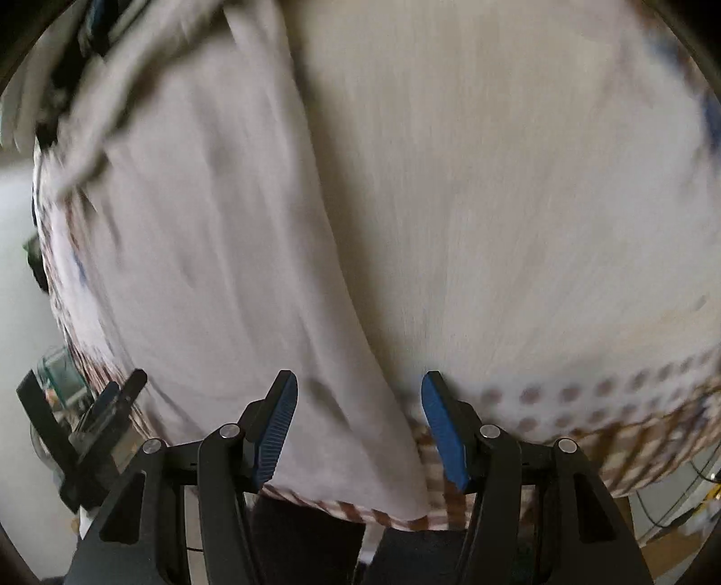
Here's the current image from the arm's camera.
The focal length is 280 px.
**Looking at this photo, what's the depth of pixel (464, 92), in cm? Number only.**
7.6

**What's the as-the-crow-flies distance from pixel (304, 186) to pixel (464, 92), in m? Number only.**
0.074

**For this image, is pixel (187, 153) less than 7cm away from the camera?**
Nope.

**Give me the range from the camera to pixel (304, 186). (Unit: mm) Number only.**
103

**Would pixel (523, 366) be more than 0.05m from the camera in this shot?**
Yep.

